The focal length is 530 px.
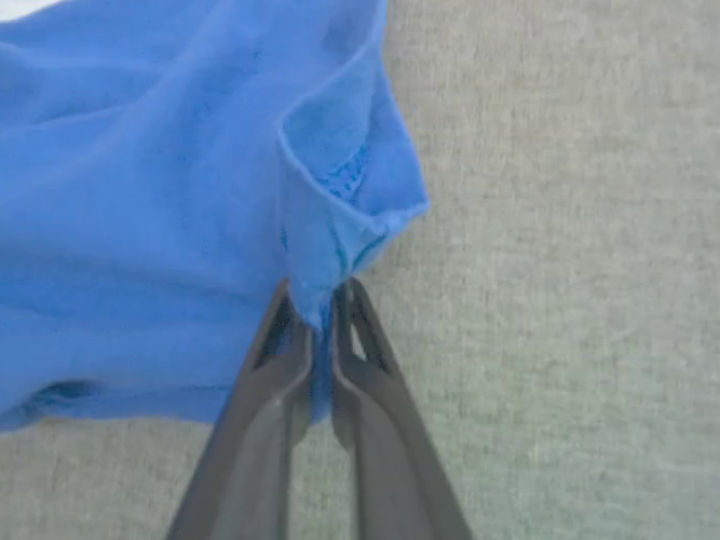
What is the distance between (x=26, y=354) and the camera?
0.420 feet

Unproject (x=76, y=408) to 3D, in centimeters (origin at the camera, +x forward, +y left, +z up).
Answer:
(12.9, 7.1, -3.5)

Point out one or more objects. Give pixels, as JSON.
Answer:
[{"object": "garment", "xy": [323, 285]}]

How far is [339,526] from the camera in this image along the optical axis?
0.386ft

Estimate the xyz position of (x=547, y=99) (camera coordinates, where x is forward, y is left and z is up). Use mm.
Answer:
(137, -47, 43)

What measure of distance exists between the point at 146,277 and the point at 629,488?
0.117 metres

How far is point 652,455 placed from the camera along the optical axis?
116 mm

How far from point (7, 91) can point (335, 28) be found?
0.335ft

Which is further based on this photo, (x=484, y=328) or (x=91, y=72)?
(x=91, y=72)

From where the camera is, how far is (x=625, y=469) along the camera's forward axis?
0.116 metres

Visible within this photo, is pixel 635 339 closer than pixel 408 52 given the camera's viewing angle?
Yes

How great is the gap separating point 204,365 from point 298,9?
0.102 m

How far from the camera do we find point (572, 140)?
0.439 feet

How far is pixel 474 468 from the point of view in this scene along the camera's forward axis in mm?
118

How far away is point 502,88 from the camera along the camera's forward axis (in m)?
0.140

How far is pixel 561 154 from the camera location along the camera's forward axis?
13.3cm

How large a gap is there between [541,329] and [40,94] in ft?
0.500
